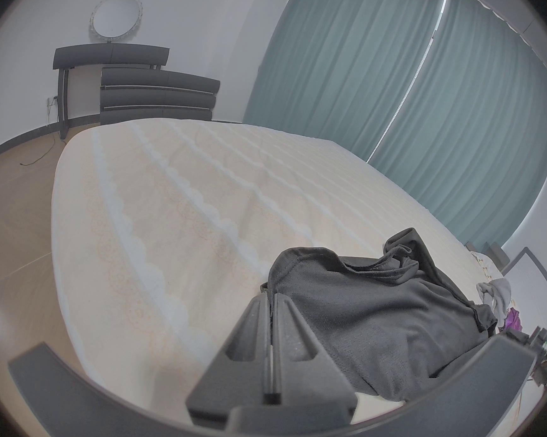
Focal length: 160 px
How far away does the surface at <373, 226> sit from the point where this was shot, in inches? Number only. 11.2
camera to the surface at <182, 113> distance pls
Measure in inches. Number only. 53.2
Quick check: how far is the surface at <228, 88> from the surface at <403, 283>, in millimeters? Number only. 2177
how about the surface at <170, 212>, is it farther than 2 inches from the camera yep
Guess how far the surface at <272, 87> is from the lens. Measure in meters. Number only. 1.589
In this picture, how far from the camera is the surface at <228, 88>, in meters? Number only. 1.520
